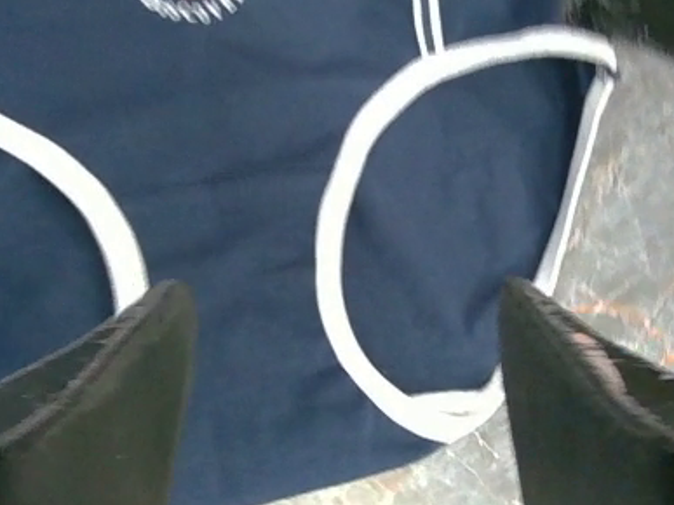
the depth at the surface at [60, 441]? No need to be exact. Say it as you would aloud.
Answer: Eight centimetres.
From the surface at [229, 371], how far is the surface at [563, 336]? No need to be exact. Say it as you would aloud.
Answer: Fourteen centimetres.
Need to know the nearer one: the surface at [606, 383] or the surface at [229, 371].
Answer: The surface at [606, 383].
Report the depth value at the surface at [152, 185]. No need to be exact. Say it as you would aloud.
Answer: Twenty-three centimetres.
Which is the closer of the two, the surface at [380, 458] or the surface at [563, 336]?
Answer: The surface at [563, 336].
